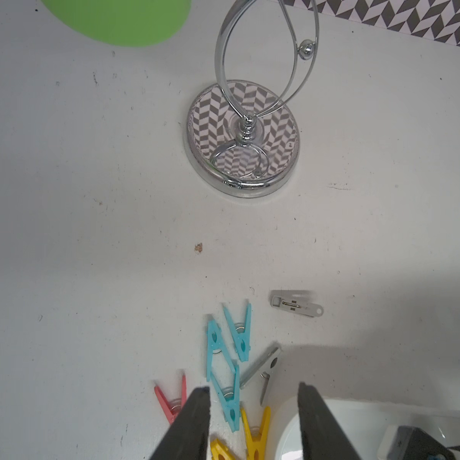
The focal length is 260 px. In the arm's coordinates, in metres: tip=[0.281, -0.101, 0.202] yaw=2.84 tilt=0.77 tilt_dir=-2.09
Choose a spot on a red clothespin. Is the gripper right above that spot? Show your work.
Red clothespin: pixel (164, 403)
Going straight down, the gripper lands at: (198, 344)
Gap right in the image ≈ -0.033 m
Gap up in the image ≈ -0.050 m
Image right, in the arm's axes = (cos(yaw), sin(yaw)) = (cos(2.84), sin(2.84)) = (-0.955, 0.297)
Image up, in the arm's axes = (-sin(yaw), cos(yaw)) = (-0.297, -0.955)
Move = gap right * image right + gap up * image up = -0.033 * (-0.955, 0.297) + (-0.050) * (-0.297, -0.955) = (0.046, 0.038) m
New position = tip + move = (0.281, -0.101) + (0.046, 0.038) = (0.327, -0.063) m
Distance to move = sqrt(0.046^2 + 0.038^2) = 0.060 m
Lined up (within 0.02 m)? 0.060 >= 0.02, so no
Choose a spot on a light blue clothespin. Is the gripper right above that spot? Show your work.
Light blue clothespin: pixel (240, 337)
Going straight down, the gripper lands at: (198, 344)
Gap right in the image ≈ 0.045 m
Gap up in the image ≈ 0.006 m
Image right, in the arm's axes = (cos(yaw), sin(yaw)) = (cos(2.84), sin(2.84)) = (-0.955, 0.297)
Image up, in the arm's axes = (-sin(yaw), cos(yaw)) = (-0.297, -0.955)
Move = gap right * image right + gap up * image up = 0.045 * (-0.955, 0.297) + 0.006 * (-0.297, -0.955) = (-0.045, 0.008) m
New position = tip + move = (0.281, -0.101) + (-0.045, 0.008) = (0.236, -0.093) m
Distance to move = sqrt((-0.045)^2 + 0.008^2) = 0.046 m
Lined up (within 0.02 m)? 0.046 >= 0.02, so no
